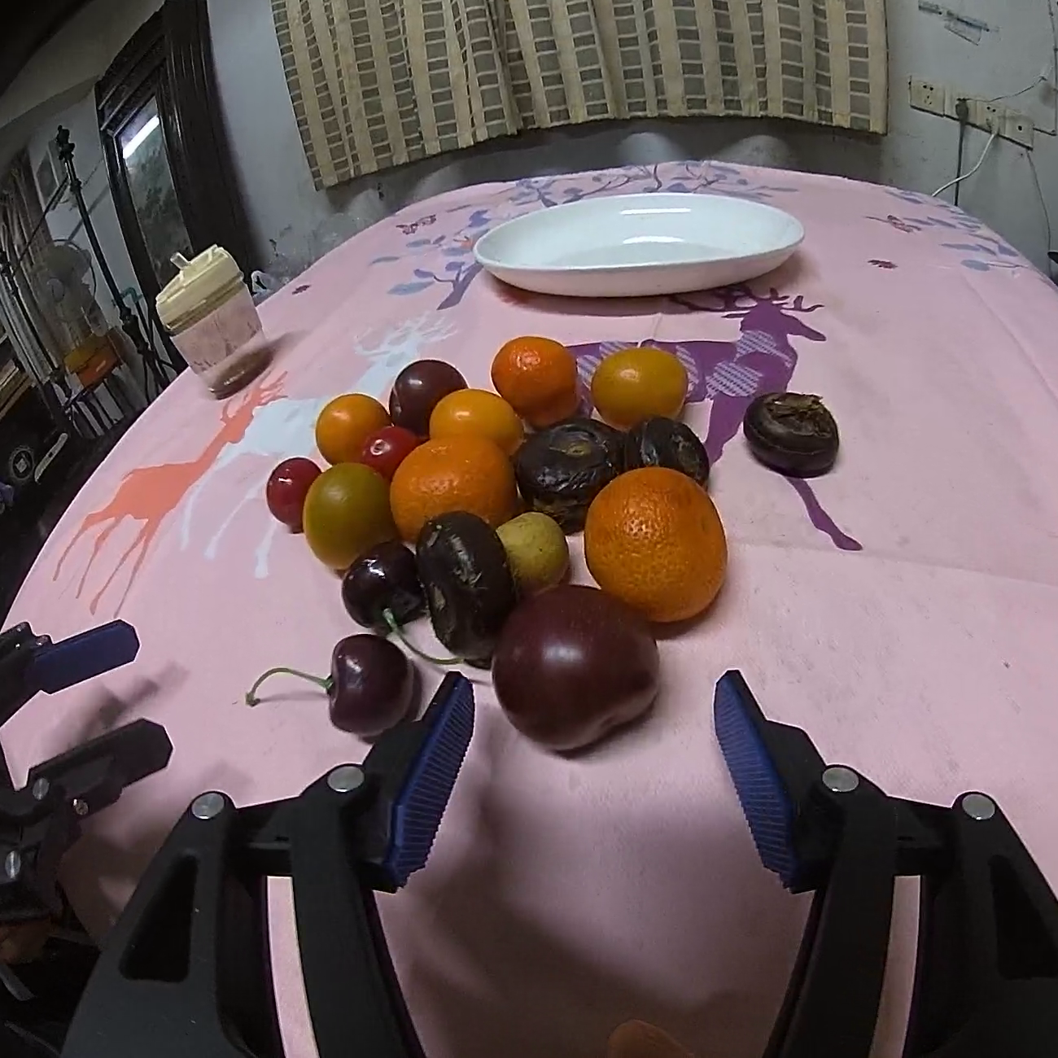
Input: Would the dark plum at pixel (574, 666) need a longer hook than the lidded jar at pixel (211, 325) to pull it in to the camera?
Output: no
Input: If the arm was aimed at the lidded jar at pixel (211, 325) but stopped at the dark plum at pixel (574, 666), on which side of its target did it miss, left or right?
Output: right
Input: Suppose a lens blur is added that grows stronger with distance from the camera. Which of the lidded jar at pixel (211, 325) or the dark plum at pixel (574, 666) would be more blurred?
Output: the lidded jar
Input: Someone faces the lens and wants the dark plum at pixel (574, 666). Starting from the lidded jar at pixel (211, 325), which way should they reach, their left or right?
Output: left
